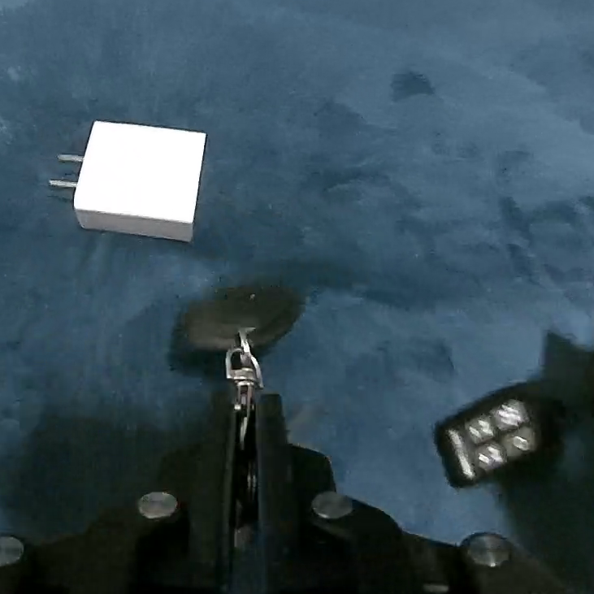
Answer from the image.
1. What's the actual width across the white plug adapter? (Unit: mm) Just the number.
45
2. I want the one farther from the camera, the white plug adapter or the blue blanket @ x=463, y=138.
blue blanket
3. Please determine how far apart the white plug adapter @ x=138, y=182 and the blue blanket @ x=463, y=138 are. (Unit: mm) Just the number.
177
